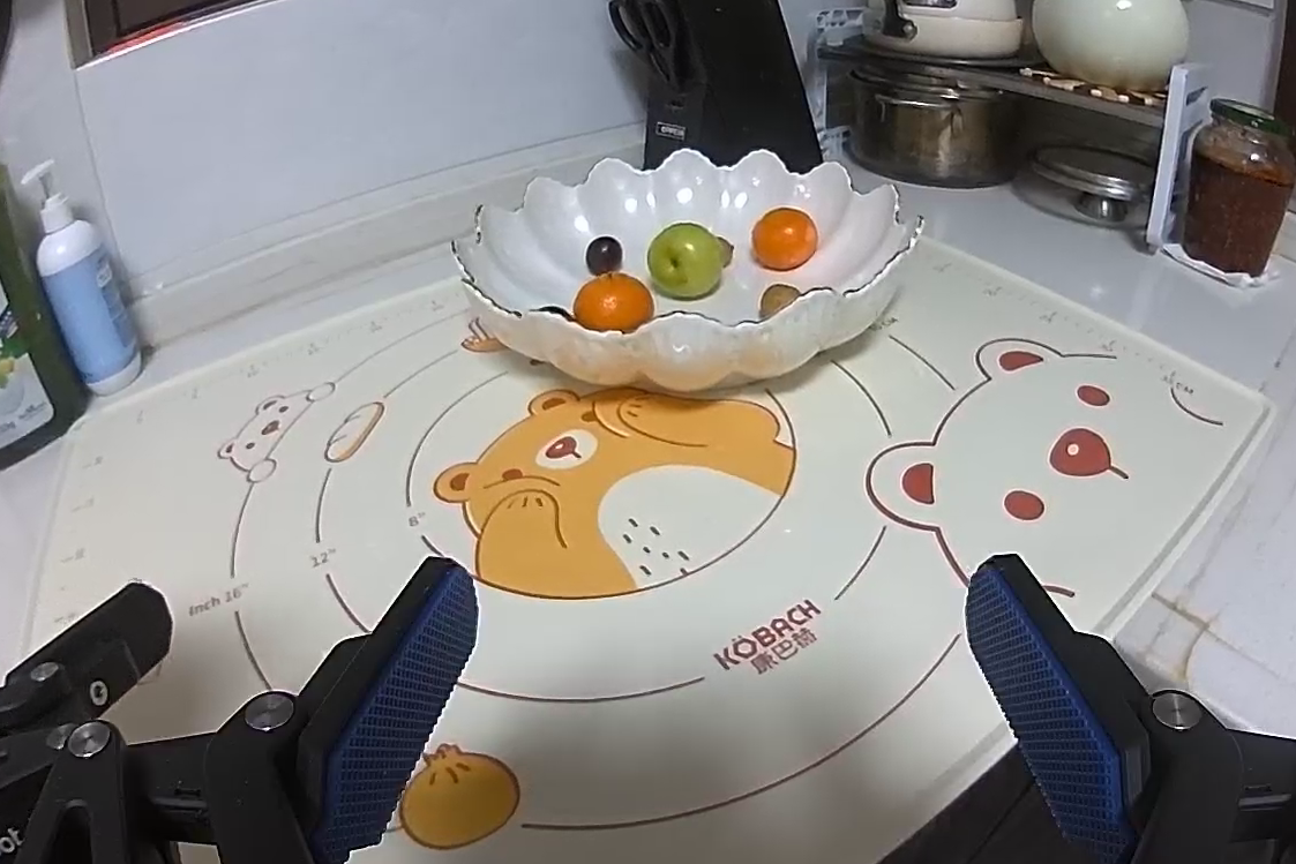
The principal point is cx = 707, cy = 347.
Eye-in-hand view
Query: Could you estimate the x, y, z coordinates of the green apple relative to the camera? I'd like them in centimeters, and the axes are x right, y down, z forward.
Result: (-2.4, -6.8, 44.3)
